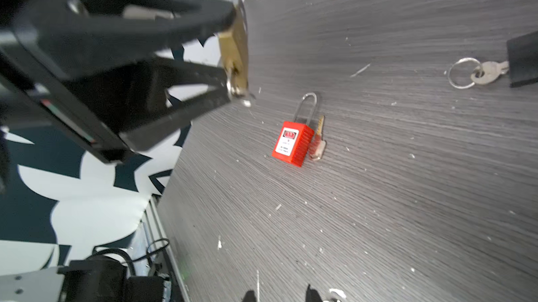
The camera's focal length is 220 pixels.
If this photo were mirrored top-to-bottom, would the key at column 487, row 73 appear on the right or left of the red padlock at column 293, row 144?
right

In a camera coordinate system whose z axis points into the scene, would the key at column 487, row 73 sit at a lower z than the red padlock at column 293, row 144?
yes

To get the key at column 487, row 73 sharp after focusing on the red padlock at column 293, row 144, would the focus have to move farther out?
no

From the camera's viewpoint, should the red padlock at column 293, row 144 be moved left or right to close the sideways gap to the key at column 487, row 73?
right

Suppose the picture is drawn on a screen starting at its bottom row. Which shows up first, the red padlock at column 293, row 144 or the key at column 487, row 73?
the red padlock

